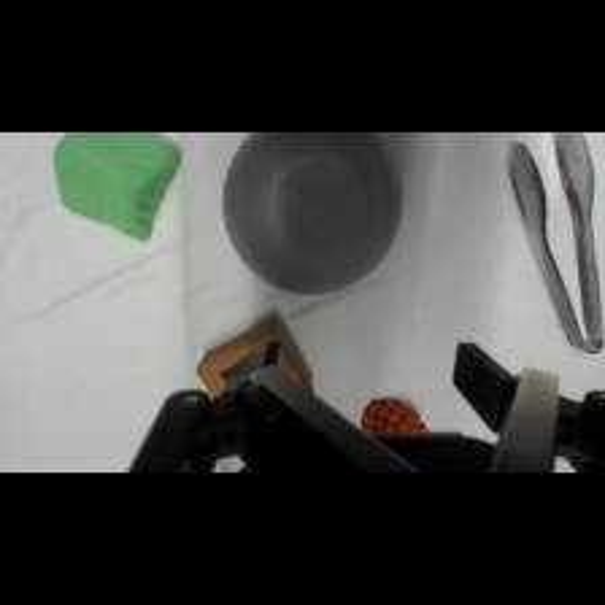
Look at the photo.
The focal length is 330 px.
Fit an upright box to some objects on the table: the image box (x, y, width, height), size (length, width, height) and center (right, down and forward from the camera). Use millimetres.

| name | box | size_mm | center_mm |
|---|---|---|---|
| gray bowl | [224, 132, 178, 162] | [150, 132, 67] | [10, -76, 297] |

